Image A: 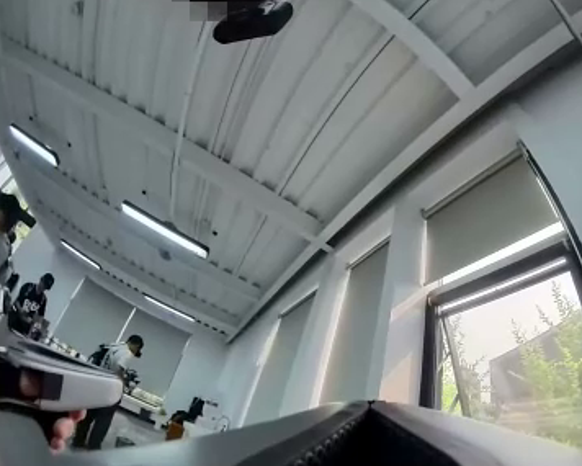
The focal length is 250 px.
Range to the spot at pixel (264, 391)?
The spot at pixel (264, 391) sits about 261.2 cm away.
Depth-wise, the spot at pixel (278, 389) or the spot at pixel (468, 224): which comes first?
The spot at pixel (468, 224) is closest.
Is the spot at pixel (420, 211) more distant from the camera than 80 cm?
yes
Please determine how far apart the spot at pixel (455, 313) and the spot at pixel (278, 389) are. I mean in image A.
About 199.6 cm, straight-line.
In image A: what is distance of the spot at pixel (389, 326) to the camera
Depth: 89.3 cm.
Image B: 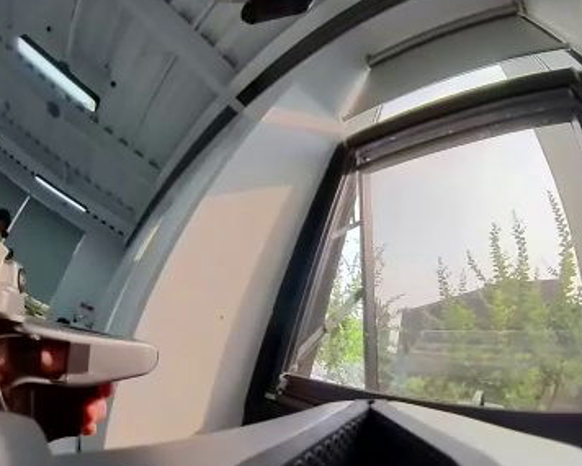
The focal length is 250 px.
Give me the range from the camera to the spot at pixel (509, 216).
Roughly 46.4 cm from the viewpoint.
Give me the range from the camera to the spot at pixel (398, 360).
59.8 cm.
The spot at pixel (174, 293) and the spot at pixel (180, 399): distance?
Looks like 17.4 cm.
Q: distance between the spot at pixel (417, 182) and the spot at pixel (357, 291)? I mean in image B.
38.4 cm
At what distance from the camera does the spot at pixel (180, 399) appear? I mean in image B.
35.9 cm.
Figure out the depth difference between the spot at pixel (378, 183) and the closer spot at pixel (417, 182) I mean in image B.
The spot at pixel (378, 183) is farther by 10.6 cm.
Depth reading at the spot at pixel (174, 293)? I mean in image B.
40.5 cm from the camera.
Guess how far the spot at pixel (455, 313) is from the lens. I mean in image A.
Its depth is about 100.9 cm.
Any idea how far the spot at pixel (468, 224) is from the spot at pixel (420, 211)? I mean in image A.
About 42.7 cm.
